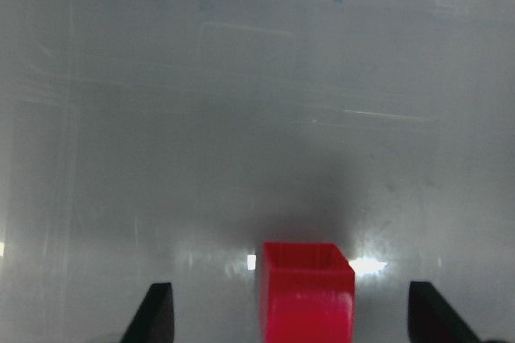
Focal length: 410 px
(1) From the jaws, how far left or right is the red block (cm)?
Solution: Right 0.4 cm.
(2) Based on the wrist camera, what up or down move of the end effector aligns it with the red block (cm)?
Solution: Up 1.3 cm.
